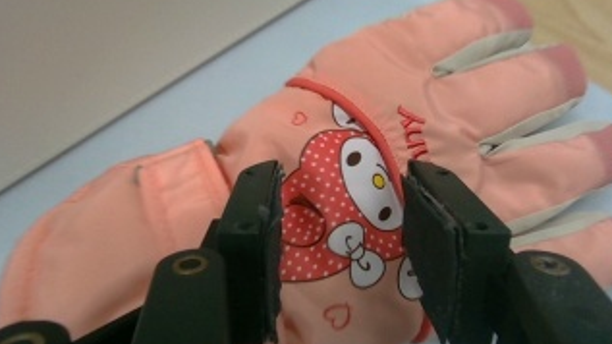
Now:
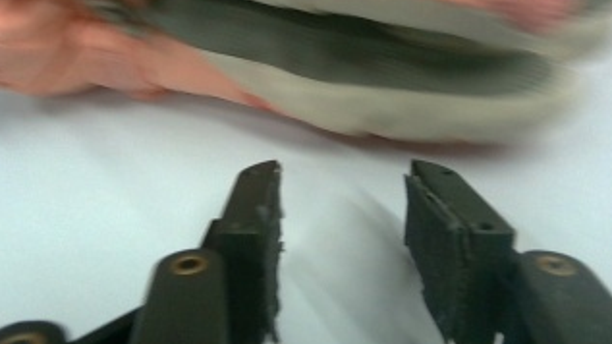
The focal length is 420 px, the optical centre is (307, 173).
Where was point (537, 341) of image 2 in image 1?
on the gripper
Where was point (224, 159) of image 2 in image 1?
out of view
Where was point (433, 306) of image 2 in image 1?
on the gripper
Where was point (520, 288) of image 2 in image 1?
on the gripper
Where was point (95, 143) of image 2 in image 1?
out of view
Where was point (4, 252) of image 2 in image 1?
out of view
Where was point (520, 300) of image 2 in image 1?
on the gripper
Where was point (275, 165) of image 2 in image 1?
on the gripper
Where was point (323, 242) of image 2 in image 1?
out of view
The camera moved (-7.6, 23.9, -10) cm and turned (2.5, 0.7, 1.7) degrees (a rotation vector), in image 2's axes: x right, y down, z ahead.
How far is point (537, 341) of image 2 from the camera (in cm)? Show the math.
In image 1: it moves with the camera, so can't triangulate
Depth by eye ≈ 5.7 cm
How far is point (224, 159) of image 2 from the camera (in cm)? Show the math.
In image 1: out of view, so can't triangulate
Depth by eye ≈ 14.4 cm
